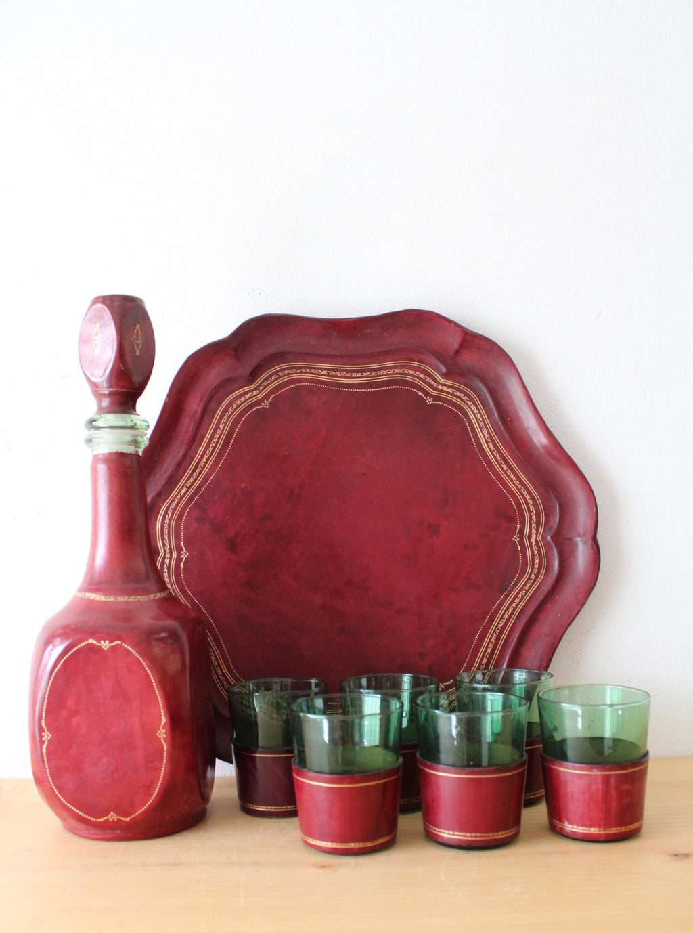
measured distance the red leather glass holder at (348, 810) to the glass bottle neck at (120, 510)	195 mm
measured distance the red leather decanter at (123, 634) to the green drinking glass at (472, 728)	183 mm
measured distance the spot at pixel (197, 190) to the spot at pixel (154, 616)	288 mm
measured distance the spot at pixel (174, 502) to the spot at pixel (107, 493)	99 mm
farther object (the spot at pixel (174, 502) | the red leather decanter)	The spot at pixel (174, 502)
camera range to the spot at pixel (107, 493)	657 mm
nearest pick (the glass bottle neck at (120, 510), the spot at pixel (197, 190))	The glass bottle neck at (120, 510)
